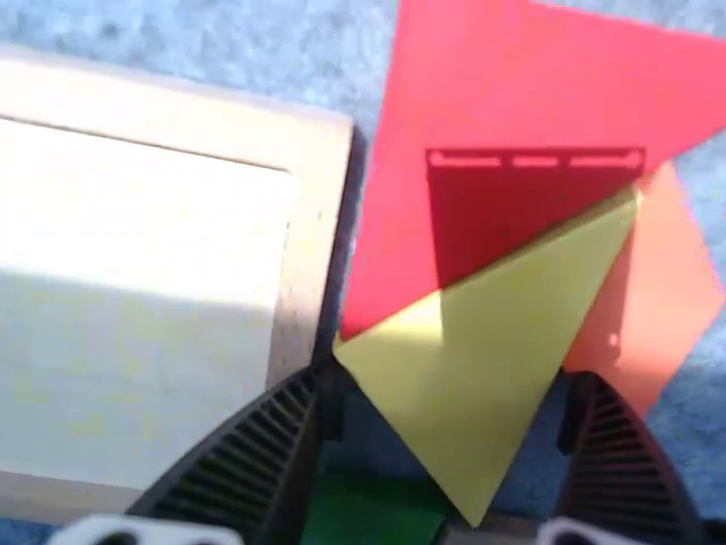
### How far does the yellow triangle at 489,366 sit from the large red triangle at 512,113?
2.0 in

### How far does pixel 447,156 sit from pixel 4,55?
3.0 in

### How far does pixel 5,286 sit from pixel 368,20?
3.7 in

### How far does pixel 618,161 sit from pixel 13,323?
5.2 in

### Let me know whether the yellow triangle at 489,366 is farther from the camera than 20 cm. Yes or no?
no

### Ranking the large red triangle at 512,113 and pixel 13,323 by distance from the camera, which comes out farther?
The more distant is pixel 13,323.

